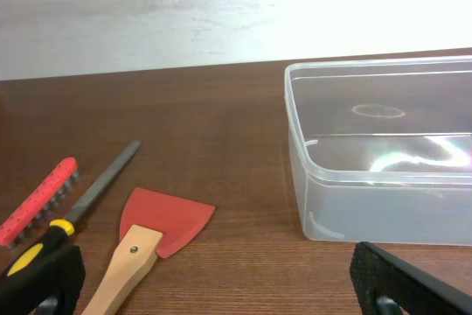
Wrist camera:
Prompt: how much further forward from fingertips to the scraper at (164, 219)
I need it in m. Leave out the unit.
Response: 0.163

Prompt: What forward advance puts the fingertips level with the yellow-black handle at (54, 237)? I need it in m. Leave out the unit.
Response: 0.138

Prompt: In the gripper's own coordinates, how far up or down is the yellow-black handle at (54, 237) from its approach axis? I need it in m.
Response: down: 0.115

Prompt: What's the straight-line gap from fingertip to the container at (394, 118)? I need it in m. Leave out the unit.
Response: 0.351

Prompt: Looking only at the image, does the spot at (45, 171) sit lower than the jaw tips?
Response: no

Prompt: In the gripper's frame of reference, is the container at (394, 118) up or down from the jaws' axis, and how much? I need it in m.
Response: down: 0.039

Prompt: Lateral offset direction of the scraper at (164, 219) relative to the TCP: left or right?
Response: left

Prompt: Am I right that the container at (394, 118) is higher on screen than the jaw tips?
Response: yes

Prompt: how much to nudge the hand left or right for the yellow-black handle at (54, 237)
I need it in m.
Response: left: 0.159

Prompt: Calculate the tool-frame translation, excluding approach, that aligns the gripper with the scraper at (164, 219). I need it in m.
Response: left: 0.056, down: 0.112

